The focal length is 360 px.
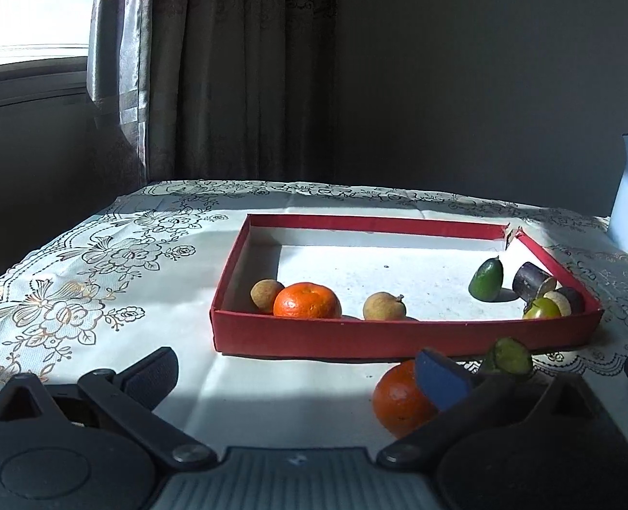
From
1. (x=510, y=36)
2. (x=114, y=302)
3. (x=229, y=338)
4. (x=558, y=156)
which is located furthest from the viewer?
(x=558, y=156)

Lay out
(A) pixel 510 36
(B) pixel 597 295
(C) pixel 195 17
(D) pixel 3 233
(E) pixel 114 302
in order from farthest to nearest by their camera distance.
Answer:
(A) pixel 510 36 → (C) pixel 195 17 → (D) pixel 3 233 → (B) pixel 597 295 → (E) pixel 114 302

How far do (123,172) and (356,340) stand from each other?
2.180 feet

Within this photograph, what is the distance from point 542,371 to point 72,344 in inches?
13.78

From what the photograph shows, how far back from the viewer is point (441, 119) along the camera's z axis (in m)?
1.235

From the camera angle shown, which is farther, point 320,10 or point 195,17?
point 320,10

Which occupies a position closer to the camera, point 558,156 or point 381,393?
point 381,393

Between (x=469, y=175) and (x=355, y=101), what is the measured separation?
0.523 m

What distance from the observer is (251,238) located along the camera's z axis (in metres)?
0.384

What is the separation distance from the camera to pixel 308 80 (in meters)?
1.159

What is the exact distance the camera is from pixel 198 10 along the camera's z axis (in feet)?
2.039

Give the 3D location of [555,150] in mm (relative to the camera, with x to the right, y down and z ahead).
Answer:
(943, -408, 1126)

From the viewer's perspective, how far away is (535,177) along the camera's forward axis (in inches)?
47.00

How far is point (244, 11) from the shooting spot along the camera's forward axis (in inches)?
30.21

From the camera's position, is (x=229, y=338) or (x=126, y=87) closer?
(x=229, y=338)

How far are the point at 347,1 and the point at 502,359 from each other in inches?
56.49

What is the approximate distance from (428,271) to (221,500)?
33.4 cm

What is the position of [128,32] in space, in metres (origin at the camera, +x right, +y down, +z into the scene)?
(-0.379, -0.469, 0.570)

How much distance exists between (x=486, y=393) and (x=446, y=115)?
1.351 m

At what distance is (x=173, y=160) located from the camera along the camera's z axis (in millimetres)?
715

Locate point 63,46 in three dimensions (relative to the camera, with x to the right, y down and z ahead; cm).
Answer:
(-57.0, -49.3, 57.5)

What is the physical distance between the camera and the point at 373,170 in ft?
4.502

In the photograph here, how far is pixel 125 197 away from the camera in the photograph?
1.797 ft
